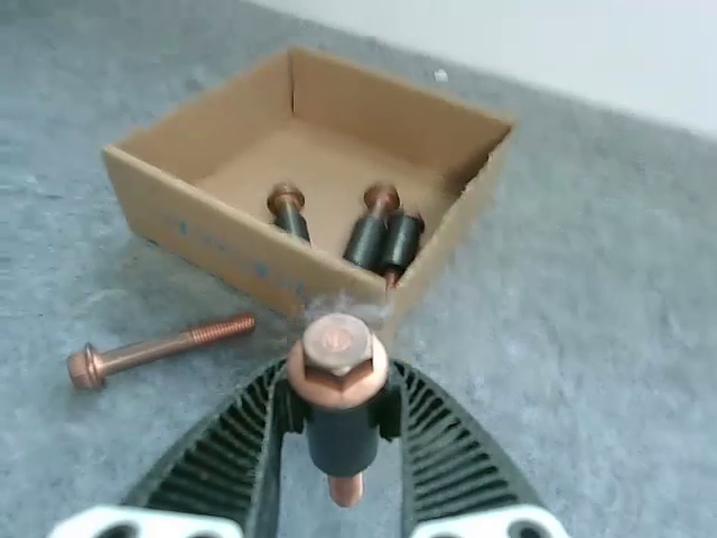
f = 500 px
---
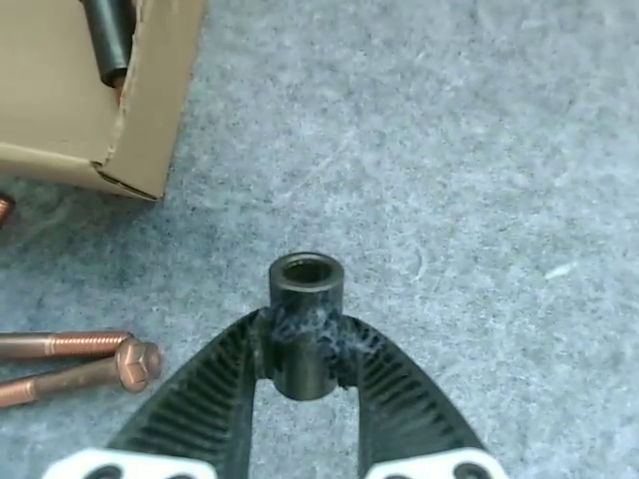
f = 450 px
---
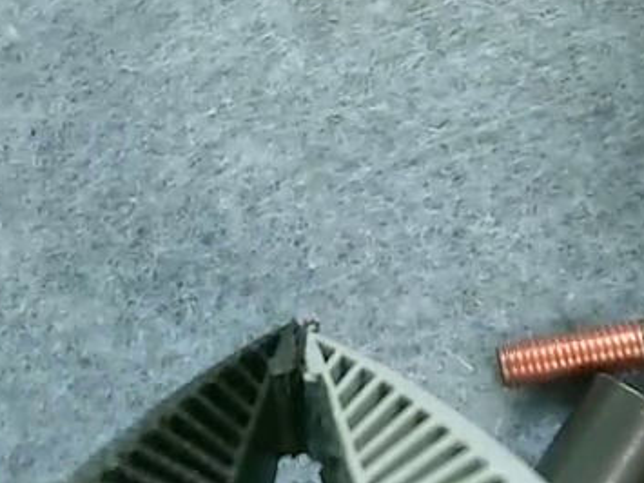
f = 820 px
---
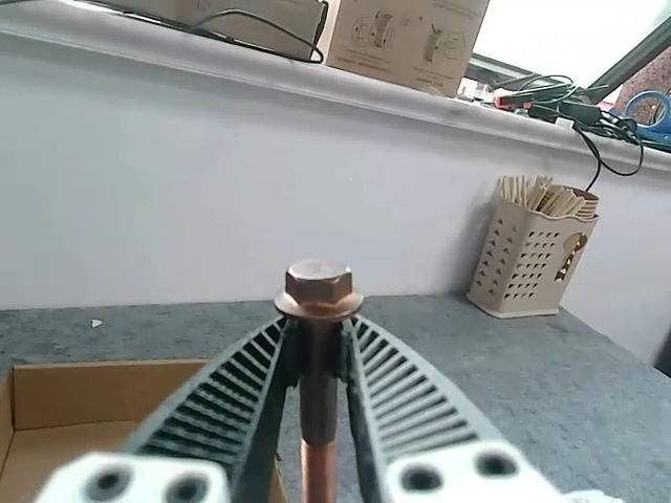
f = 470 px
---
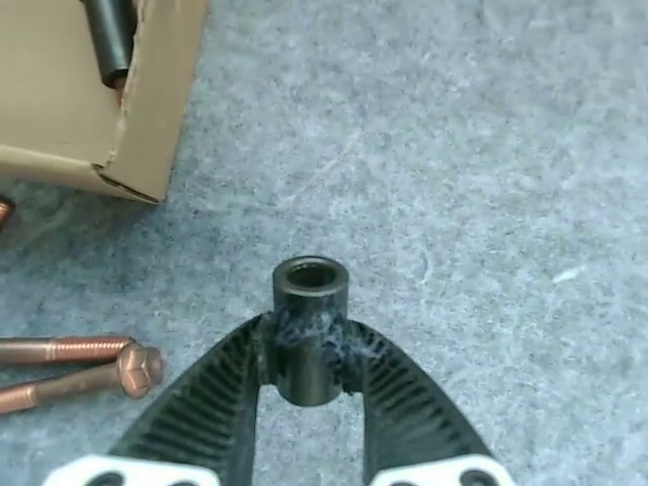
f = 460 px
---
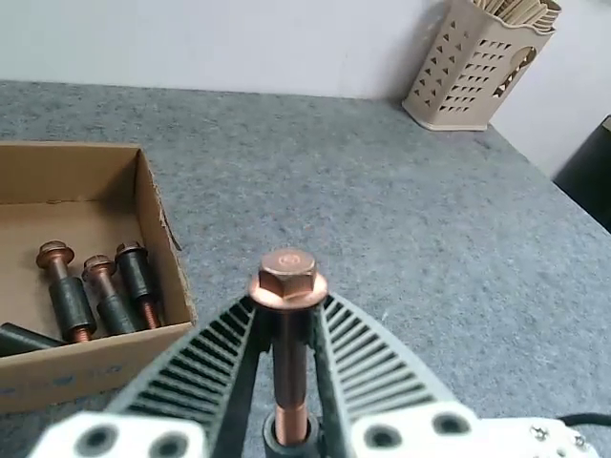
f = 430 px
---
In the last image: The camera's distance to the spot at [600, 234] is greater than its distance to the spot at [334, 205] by 6.0 inches.
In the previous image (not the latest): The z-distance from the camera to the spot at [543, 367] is 6.9 inches.
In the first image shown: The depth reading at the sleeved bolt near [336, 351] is 4.1 inches.
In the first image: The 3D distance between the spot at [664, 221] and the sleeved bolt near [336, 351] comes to 11.1 inches.
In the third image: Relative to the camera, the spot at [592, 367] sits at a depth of 5.8 inches.
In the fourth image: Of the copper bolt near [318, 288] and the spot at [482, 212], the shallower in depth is the copper bolt near [318, 288].
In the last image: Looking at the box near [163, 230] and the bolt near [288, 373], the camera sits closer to the bolt.
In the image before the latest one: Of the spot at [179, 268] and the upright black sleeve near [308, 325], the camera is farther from the spot at [179, 268].
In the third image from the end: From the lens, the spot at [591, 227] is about 28.4 inches away.
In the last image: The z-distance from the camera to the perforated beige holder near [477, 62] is 22.9 inches.
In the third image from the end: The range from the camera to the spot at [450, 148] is 24.0 inches.
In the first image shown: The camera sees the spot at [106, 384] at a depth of 8.2 inches.
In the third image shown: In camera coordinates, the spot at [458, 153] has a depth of 6.8 inches.
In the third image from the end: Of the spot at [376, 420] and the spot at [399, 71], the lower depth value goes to the spot at [376, 420].
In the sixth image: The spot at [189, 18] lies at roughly 16.6 inches from the camera.
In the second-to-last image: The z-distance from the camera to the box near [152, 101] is 5.9 inches.
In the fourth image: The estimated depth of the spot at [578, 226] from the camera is 27.6 inches.
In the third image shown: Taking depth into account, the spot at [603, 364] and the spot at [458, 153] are 2.1 inches apart.
